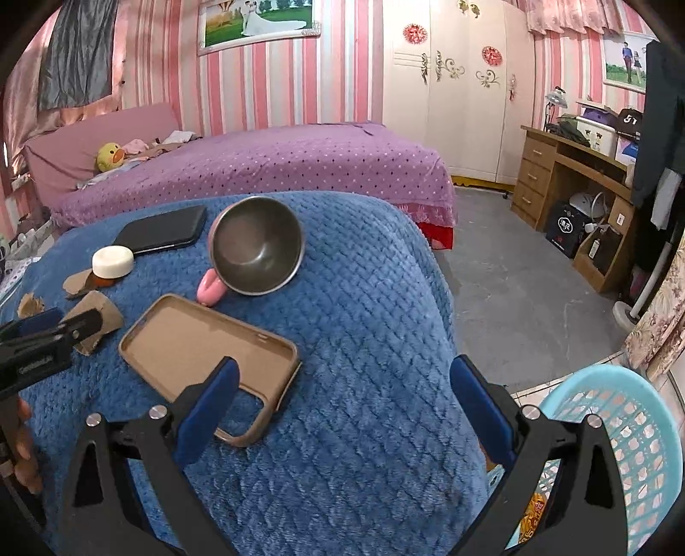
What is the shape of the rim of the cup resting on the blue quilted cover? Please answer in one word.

Round

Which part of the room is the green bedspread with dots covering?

The dotted bedspread is purple rather than green, and it covers the bed at the back of the room.

What's the z-distance of the large bed seen at <266, 167> from the camera (centimeters)?

approximately 82.5 cm

Report the depth value at the surface at <422, 327>. Measure in centimeters.

approximately 18.7 cm

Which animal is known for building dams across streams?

The beaver

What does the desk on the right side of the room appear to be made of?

The desk appears to be made of wood.

